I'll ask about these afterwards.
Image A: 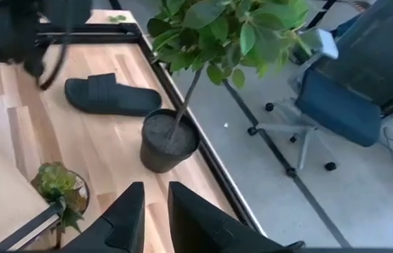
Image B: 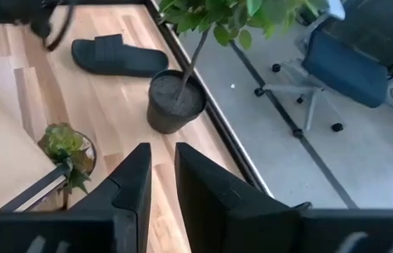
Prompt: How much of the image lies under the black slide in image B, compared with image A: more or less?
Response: more

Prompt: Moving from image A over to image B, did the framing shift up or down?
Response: down

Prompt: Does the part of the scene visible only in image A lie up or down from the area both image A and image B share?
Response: up

